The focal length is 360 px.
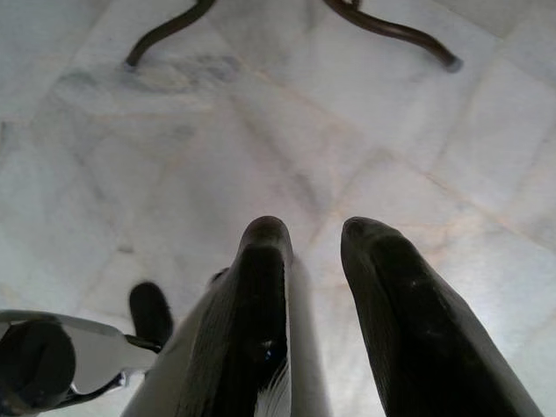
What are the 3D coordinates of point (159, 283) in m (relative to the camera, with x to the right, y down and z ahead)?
(-0.229, 0.146, 0.684)

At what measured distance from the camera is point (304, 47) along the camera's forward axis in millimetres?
707

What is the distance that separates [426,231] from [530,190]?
0.20 meters

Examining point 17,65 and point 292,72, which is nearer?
point 292,72

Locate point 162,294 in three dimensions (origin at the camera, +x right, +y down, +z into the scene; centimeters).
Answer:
(-22.1, 16.6, 68.1)

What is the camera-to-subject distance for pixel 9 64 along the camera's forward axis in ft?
2.69

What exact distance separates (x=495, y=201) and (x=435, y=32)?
34.9 centimetres

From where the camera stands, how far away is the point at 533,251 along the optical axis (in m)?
0.63

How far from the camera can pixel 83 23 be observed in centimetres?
81.2

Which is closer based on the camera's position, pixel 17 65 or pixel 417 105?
pixel 417 105

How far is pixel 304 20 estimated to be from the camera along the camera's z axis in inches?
28.06

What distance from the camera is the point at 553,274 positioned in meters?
0.62

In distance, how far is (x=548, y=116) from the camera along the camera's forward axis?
0.65m

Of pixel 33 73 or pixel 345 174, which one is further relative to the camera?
pixel 33 73

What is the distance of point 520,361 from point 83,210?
2.838 feet

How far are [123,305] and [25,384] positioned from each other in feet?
1.19

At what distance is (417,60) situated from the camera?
0.68m
